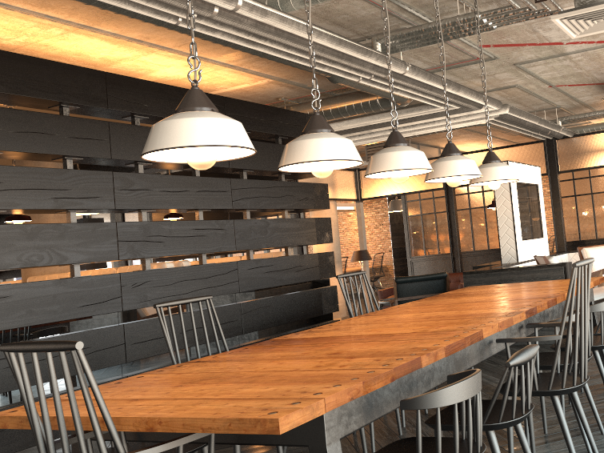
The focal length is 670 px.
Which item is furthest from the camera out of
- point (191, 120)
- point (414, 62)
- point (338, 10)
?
point (414, 62)

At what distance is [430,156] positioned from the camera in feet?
42.0

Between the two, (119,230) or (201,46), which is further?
(201,46)

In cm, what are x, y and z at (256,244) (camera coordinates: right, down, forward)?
(-40, 17, 677)

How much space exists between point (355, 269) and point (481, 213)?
5.11 m

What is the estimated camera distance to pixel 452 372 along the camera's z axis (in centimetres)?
261

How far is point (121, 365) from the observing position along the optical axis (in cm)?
560

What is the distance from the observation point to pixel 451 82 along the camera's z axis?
655cm

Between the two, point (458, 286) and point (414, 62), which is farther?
point (458, 286)

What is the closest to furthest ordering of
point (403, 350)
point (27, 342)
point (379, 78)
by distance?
point (27, 342) < point (403, 350) < point (379, 78)

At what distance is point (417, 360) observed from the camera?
231cm

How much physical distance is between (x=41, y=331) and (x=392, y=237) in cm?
1354

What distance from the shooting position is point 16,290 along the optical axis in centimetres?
499

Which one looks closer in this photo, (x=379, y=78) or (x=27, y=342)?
(x=27, y=342)

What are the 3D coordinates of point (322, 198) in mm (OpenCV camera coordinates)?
(235, -317, 7662)

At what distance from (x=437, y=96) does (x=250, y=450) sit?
3.99 m

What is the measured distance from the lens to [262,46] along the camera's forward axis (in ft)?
16.7

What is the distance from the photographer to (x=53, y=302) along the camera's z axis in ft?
17.0

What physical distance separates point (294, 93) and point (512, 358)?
20.0ft

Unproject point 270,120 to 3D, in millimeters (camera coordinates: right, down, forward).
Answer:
(-303, -1083, 7095)

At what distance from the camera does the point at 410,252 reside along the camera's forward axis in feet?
44.2

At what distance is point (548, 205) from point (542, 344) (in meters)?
9.49

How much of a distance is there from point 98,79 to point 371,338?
3.55m
